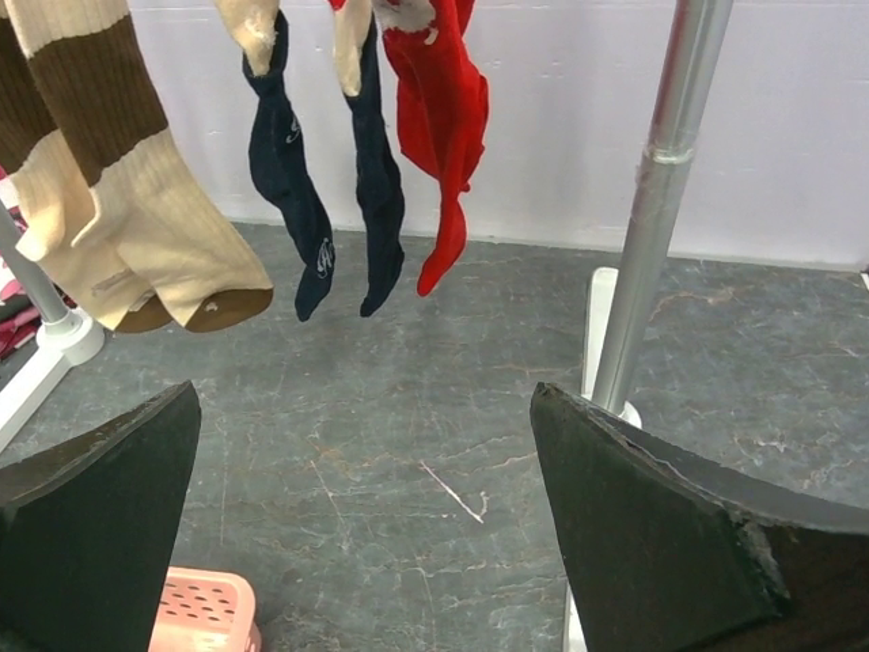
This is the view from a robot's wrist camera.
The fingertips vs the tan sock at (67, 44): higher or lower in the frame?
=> lower
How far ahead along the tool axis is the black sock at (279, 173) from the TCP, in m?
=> about 0.183 meters
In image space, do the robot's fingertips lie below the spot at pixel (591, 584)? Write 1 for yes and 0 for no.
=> 0
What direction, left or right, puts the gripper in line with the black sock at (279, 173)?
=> left
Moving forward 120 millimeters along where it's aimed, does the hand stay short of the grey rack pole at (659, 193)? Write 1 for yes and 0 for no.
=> 1
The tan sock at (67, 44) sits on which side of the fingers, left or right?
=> left
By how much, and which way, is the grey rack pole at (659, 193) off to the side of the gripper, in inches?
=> right by 5.9 inches
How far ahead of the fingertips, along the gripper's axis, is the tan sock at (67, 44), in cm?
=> about 17.5 centimeters
